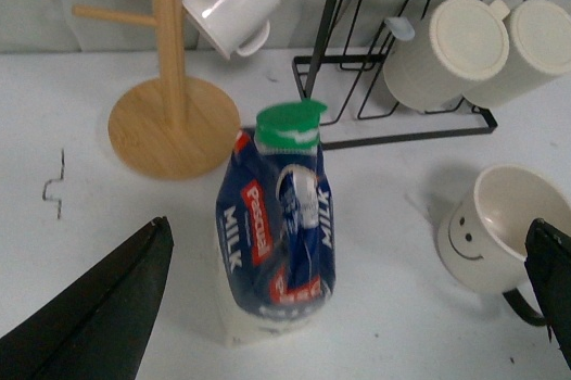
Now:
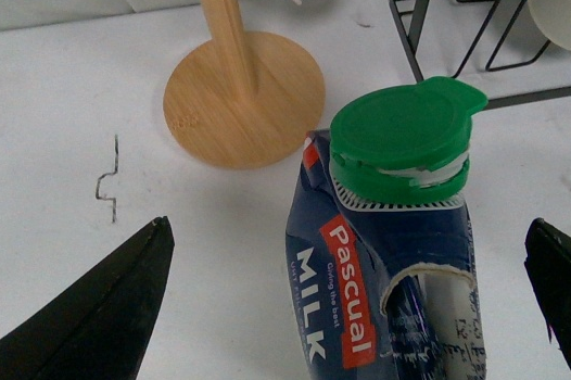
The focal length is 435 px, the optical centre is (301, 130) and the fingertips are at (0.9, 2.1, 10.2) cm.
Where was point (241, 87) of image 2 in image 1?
[176, 116]
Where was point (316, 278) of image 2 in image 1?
[237, 222]
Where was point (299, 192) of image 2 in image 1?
[229, 170]
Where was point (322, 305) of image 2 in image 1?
[241, 236]
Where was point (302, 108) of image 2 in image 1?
[221, 136]
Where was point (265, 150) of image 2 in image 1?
[191, 166]
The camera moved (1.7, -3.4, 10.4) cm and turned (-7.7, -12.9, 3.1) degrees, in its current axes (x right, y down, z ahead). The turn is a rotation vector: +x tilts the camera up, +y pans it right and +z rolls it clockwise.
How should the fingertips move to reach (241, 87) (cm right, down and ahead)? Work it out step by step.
Match in image 1: (176, 116)
Lens distortion: small
Without the rotation = (176, 116) rotated by (7.7, 12.9, -3.1) degrees = (274, 62)
Disparity in x = 274 - 241 = 33 px
Pixels from centre = 274 - 301 = -27 px
Depth = (focal length * move right - pixels from centre * move ahead) / disparity = (435 * 1.7 - (-27) * 10.4) / 33 = (739.5 - (-280.8)) / 33 = 1020.3 / 33 = 30.9 cm
Right of the camera = (x - centre x) * depth / focal length = (241 - 301) * 30.9 / 435 = -4.3 cm
Down from the camera = (y - centre y) * depth / focal length = (87 - 130) * 30.9 / 435 = -3.1 cm
Offset = (right, down, depth) - fingertips = (-4.3, -3.1, 30.9) - (0.9, 2.1, 10.2) = (-5.2, -5.2, 20.7) cm
Would closing now pinch that exact spot? no
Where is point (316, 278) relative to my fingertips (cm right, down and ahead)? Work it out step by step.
Match in image 1: (237, 222)
Lens distortion: small
Without the rotation = (237, 222) rotated by (7.7, 12.9, -3.1) degrees = (339, 162)
Disparity in y = 162 - 278 = -116 px
Pixels from centre = 162 - 130 = 32 px
Depth = (focal length * move down - pixels from centre * move ahead) / disparity = (435 * (-3.4) - 32 * 10.4) / (-116) = (-1479 - 332.8) / (-116) = -1811.8 / (-116) = 15.6 cm
Right of the camera = (x - centre x) * depth / focal length = (316 - 301) * 15.6 / 435 = 0.5 cm
Down from the camera = (y - centre y) * depth / focal length = (278 - 130) * 15.6 / 435 = 5.3 cm
Offset = (right, down, depth) - fingertips = (0.5, 5.3, 15.6) - (0.9, 2.1, 10.2) = (-0.4, 3.2, 5.4) cm
Would closing now pinch that exact spot? no
